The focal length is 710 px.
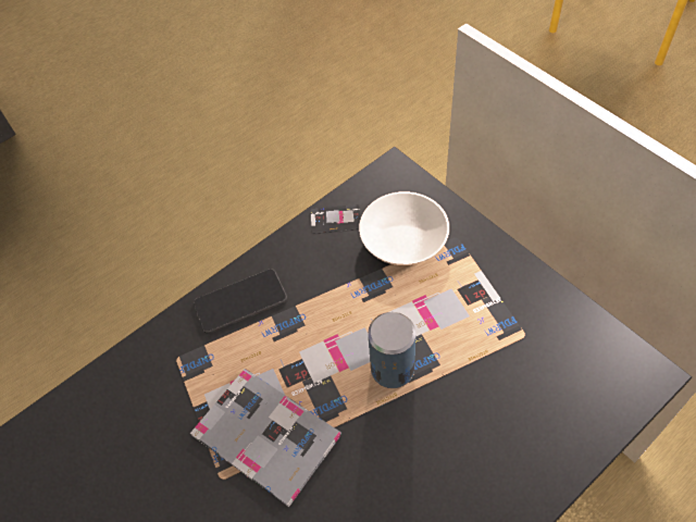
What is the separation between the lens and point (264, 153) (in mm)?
2306

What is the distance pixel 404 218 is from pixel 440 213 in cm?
6.8

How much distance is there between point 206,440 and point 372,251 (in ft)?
1.276

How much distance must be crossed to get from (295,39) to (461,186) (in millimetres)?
1315

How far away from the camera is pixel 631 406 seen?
1.024 m

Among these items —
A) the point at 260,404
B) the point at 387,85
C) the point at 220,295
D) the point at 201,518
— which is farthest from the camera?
the point at 387,85

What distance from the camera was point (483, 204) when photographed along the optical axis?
1.531 metres

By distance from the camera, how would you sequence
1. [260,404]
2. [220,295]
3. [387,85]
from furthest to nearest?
[387,85], [220,295], [260,404]

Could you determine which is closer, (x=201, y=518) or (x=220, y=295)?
(x=201, y=518)

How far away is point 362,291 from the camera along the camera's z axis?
3.794 feet

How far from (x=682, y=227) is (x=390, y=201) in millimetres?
466

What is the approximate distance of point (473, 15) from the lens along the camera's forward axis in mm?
2625

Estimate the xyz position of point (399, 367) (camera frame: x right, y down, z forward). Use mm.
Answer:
(72, 148, 997)

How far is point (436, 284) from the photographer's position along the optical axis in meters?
1.156

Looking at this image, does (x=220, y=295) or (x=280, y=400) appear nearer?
(x=280, y=400)

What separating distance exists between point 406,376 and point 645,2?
2.173m

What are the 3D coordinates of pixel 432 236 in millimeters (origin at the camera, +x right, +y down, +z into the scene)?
(142, -41, 1199)

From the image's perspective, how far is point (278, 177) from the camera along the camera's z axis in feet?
7.369

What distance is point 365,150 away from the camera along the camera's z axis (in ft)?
7.505

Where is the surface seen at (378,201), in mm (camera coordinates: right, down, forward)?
(53, -101, 1215)

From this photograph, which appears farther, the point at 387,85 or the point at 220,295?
the point at 387,85

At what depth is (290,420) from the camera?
103.2cm

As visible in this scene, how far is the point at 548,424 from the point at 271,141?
155.4 cm
